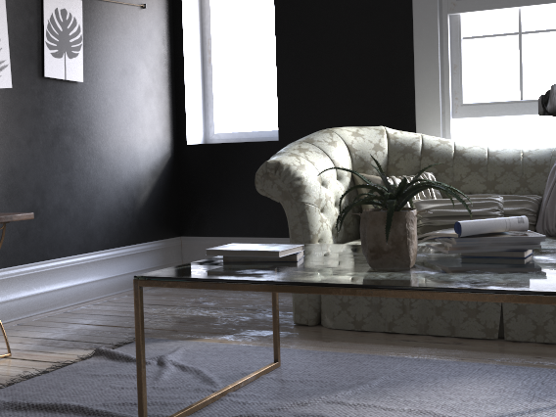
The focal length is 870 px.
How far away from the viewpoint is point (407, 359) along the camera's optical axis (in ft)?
13.2

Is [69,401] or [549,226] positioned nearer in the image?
[69,401]

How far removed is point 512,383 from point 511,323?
33.1 inches

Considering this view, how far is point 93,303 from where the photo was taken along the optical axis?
5.88 metres

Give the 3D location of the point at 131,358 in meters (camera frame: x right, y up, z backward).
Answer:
(-0.69, -0.71, -4.11)

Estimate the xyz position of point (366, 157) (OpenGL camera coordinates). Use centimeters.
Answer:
(55, 32, -544)

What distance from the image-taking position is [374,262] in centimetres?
293

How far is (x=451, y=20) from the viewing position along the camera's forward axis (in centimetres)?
602

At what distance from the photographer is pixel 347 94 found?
254 inches

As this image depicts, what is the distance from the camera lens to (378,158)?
548 centimetres

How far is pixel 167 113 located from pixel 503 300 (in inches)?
193

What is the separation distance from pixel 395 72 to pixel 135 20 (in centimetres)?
201

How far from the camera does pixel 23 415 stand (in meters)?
3.29

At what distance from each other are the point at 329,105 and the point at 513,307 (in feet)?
8.56

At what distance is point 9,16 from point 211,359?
2.64 meters

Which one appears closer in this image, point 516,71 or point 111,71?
point 516,71

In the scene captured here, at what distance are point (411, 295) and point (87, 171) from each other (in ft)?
12.9

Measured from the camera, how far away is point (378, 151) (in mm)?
5491

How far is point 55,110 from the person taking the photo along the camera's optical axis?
5.72 m

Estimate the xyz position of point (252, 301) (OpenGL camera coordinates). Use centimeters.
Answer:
(-17, -62, -577)

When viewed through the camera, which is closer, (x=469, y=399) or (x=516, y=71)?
(x=469, y=399)

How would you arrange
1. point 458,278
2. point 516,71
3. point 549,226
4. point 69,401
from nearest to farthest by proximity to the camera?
point 458,278 < point 69,401 < point 549,226 < point 516,71

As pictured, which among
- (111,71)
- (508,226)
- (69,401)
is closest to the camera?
(508,226)
